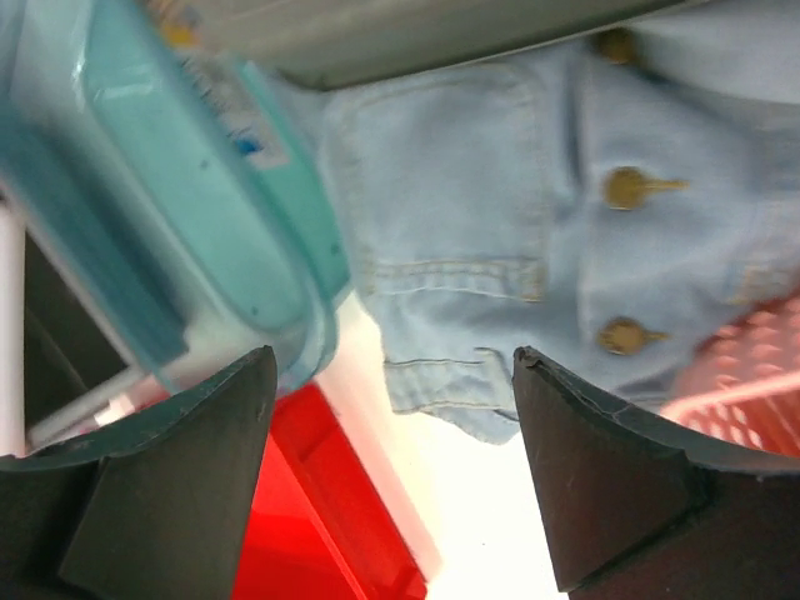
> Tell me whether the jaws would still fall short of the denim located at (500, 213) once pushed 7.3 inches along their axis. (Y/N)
N
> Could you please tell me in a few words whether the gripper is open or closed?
It is open.
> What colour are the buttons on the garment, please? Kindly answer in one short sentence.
The buttons are a brassy gold colour.
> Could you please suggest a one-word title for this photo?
Clutter
